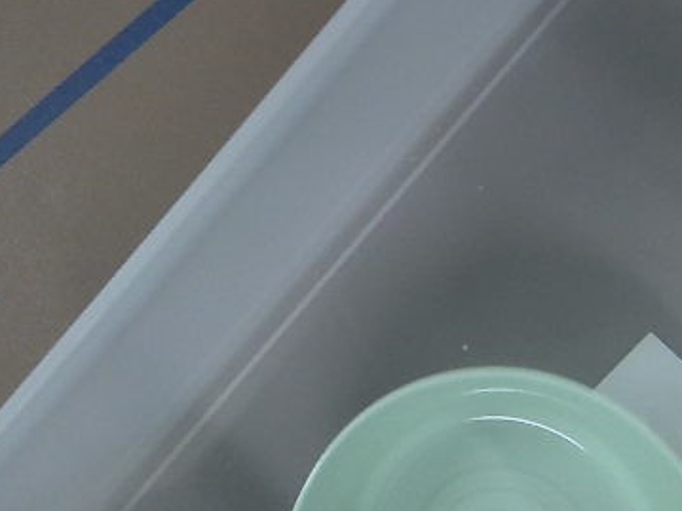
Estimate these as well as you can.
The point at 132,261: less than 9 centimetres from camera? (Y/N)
N.

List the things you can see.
Green bowl, grey tray, white piece, brown surface, blue stripe

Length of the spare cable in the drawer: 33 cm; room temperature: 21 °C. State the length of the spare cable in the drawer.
33 cm

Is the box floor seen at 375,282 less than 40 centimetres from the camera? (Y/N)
Y.

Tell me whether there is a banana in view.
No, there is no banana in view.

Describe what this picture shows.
A pale green bowl sits in a grey tray or bin next to a white piece of something, with a brown surface crossed by a blue stripe outside the tray.

